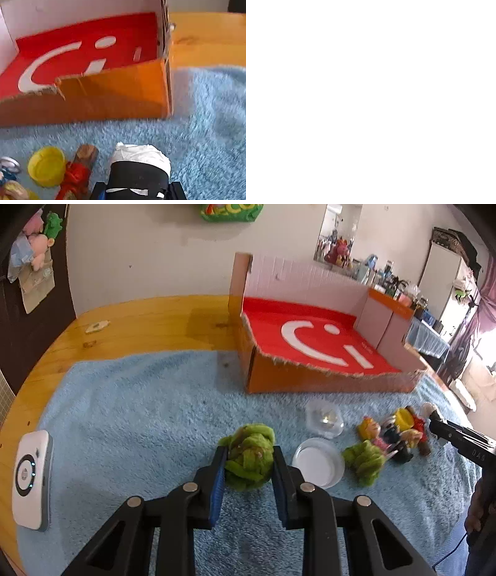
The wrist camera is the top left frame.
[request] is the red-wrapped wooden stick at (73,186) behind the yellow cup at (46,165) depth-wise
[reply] No.
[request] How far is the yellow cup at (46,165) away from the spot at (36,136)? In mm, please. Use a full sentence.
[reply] The estimated distance from the spot at (36,136) to the yellow cup at (46,165) is 37 mm.
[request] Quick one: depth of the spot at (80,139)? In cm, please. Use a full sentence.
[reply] Along the camera's viewing axis, the spot at (80,139) is 15.2 cm out.
